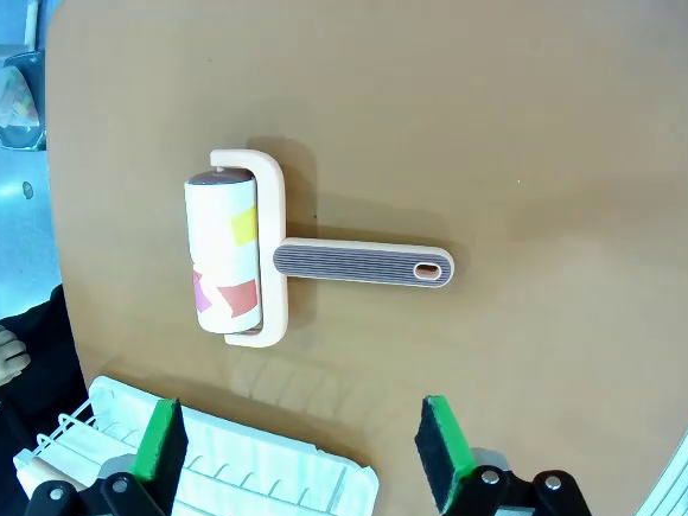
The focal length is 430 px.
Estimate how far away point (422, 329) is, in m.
0.299
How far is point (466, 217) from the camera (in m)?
0.260
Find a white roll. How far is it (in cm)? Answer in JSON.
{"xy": [220, 198], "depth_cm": 24.8}
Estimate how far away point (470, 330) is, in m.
0.287
